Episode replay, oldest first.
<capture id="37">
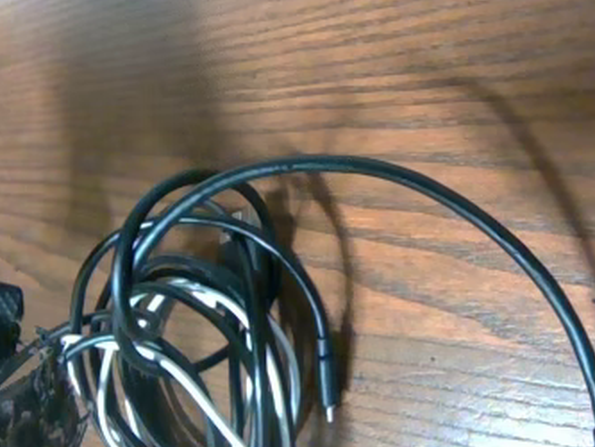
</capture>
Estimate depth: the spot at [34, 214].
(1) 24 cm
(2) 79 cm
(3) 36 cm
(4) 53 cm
3
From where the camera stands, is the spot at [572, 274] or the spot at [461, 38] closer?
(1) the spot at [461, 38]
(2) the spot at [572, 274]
2
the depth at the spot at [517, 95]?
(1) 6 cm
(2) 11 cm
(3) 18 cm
3
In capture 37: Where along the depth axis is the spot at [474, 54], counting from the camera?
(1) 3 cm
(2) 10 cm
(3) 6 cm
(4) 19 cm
4
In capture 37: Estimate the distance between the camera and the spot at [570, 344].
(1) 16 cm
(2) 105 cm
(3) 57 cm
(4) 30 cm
1
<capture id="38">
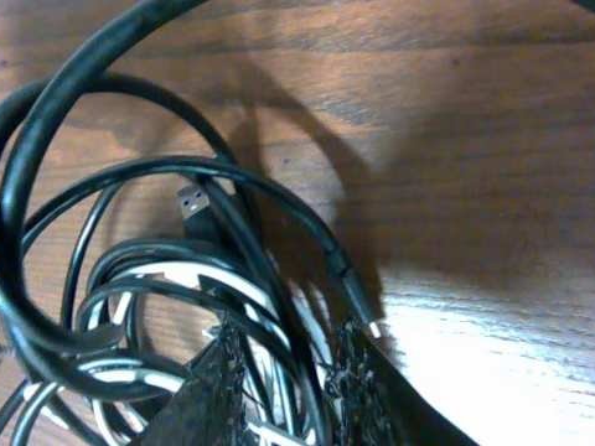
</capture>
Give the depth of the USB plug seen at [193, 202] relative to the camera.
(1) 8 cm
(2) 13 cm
2
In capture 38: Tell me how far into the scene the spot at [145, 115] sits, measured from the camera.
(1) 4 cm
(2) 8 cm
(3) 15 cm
3
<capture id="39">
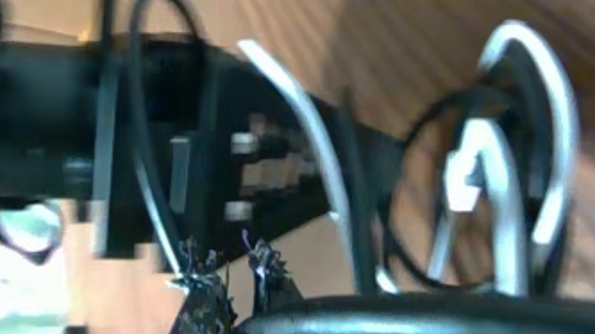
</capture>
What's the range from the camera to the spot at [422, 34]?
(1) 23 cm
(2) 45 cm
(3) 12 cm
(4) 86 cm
1
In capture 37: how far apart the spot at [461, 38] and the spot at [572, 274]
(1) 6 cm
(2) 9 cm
2
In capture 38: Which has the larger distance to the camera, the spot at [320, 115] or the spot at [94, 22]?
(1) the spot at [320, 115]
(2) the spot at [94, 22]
2
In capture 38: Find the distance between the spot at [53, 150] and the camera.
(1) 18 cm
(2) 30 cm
1
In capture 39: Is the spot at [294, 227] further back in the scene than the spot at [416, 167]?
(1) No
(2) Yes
1
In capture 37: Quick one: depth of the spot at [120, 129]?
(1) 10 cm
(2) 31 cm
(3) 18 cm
2
